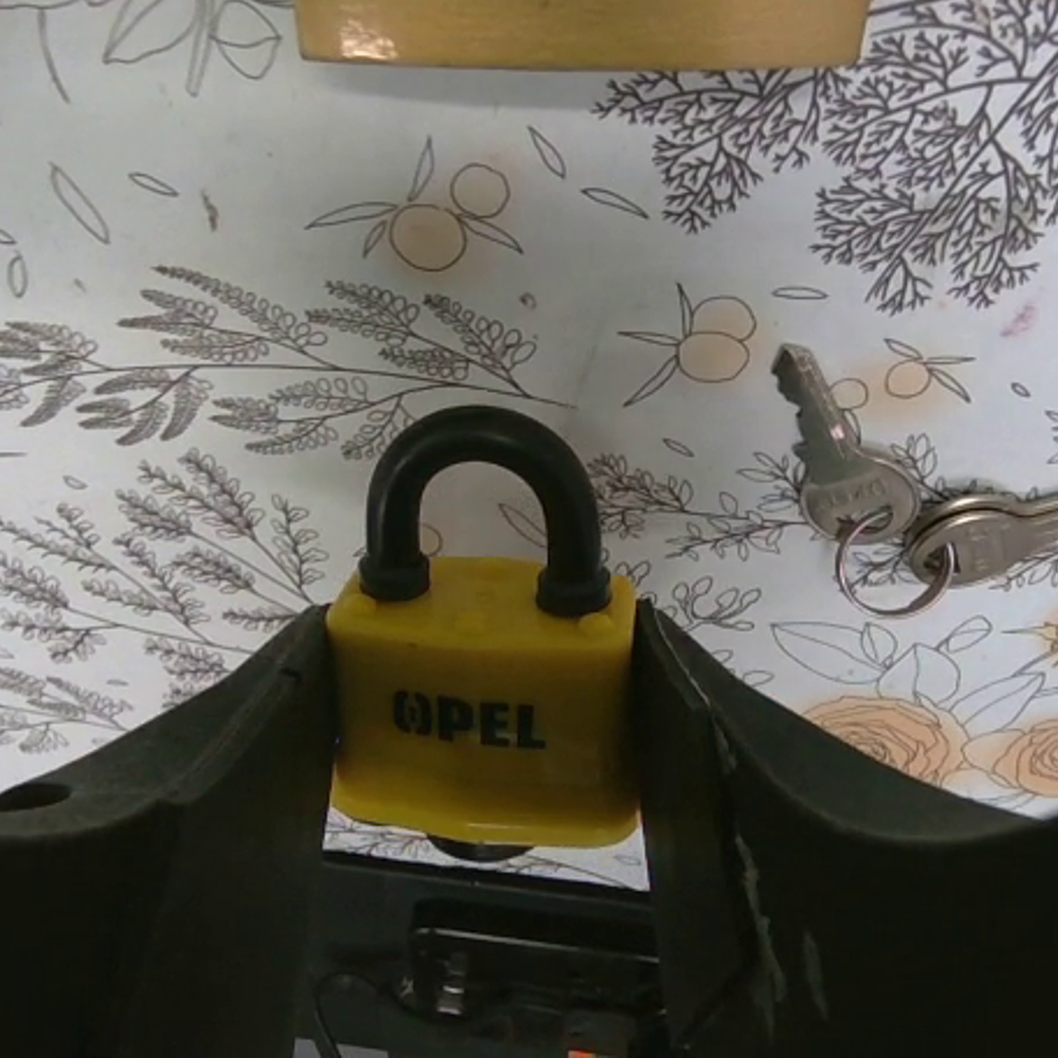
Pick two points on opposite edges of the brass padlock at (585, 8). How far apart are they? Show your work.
Actual span ≈ 6.5 cm
Edge pixels: (295, 8), (868, 8)
Apparent span = 868 - 295 = 573 px
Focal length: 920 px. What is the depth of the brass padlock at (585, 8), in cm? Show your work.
Depth = focal length * actual span / apparent span = 920 * 6.5 / 573 = 10.4 cm
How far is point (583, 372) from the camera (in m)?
0.148
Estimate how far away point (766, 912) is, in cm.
7.2
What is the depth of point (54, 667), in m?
0.215
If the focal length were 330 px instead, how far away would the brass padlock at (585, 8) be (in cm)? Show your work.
Depth = focal length * actual span / apparent span = 330 * 6.5 / 573 = 3.7 cm
